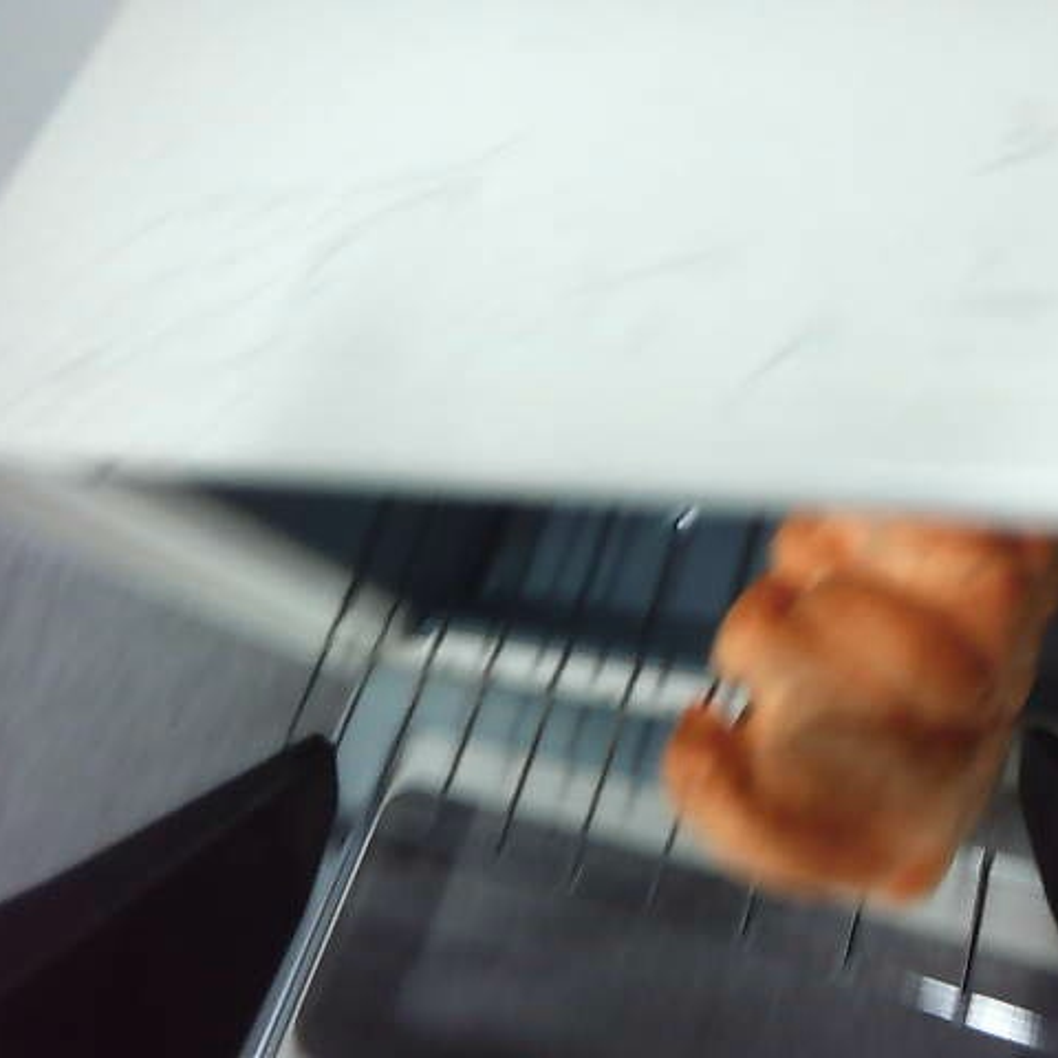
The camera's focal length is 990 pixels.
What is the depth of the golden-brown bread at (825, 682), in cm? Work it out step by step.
Real size ≈ 5.8 cm
Opposite edges: (715, 643), (1005, 747)
Size in pixels = √((1005 − 715)² + (747 − 643)²) = 308 px
Depth = focal length × real size ÷ size in pixels = 990 × 5.8 ÷ 308 = 18.6 cm
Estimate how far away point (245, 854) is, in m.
0.10
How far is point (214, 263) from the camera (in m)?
0.17
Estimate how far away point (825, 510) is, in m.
0.10
